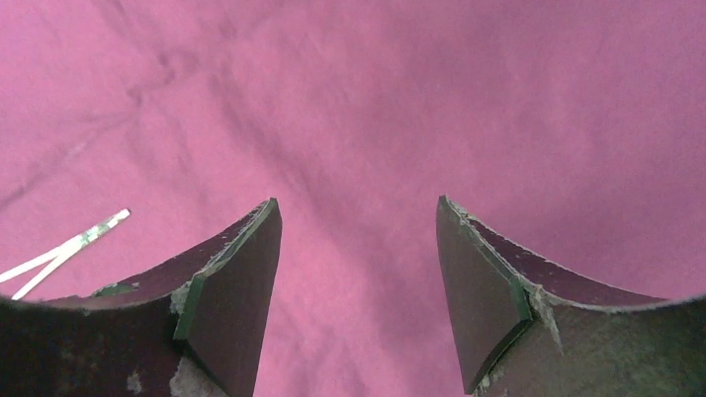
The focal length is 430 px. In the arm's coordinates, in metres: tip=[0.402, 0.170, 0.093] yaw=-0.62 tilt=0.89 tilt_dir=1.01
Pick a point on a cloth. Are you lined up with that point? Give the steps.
Cloth: at (350, 68)
Spot straight below the gripper: (369, 193)
Error right in the picture ≈ -0.010 m
Error up in the picture ≈ 0.067 m
Picture right, in the arm's axes = (cos(yaw), sin(yaw)) = (cos(-0.62), sin(-0.62)) = (0.814, -0.581)
Picture up, in the arm's axes = (-sin(yaw), cos(yaw)) = (0.581, 0.814)
Move = error right · picture right + error up · picture up = -0.010 · (0.814, -0.581) + 0.067 · (0.581, 0.814) = (0.031, 0.060) m
New position = tip + move = (0.402, 0.170) + (0.031, 0.060) = (0.433, 0.230) m
Length of the move = √(0.031² + 0.060²) = 0.068 m
Lined up (within 0.02 m)? 0.068 ≥ 0.02, so no
